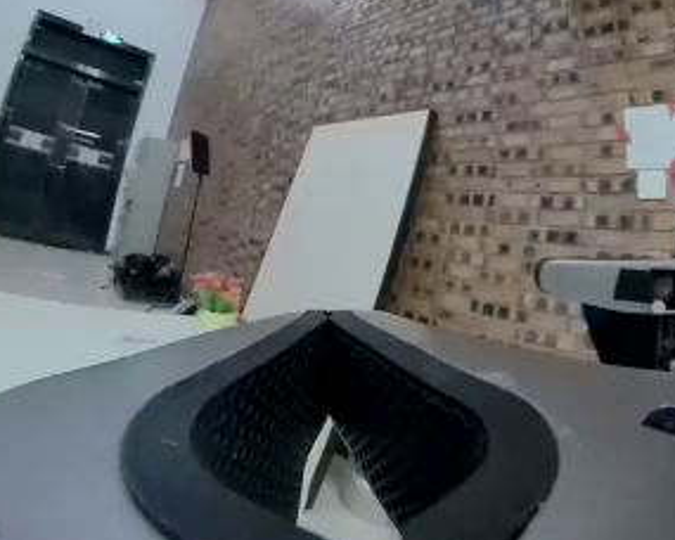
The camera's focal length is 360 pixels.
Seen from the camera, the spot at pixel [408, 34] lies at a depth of 5.4 feet.
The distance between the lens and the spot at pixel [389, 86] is 5.8 feet.
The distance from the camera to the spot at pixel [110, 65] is 13.7 feet.
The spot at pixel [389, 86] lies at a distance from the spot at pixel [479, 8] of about 2.1 feet.
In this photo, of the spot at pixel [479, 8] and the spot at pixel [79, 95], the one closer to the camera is the spot at pixel [479, 8].
